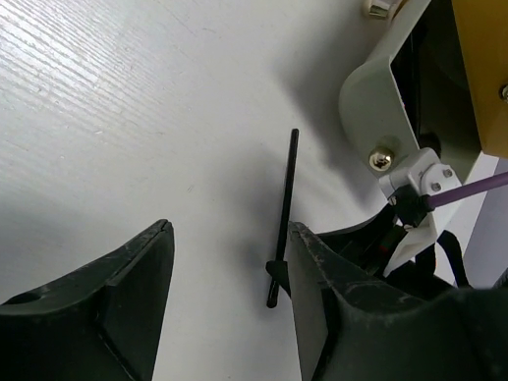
The side of the gripper that the stick at (285, 202) is on is the right.
The stick at (285, 202) lies at roughly 36.6cm from the camera.
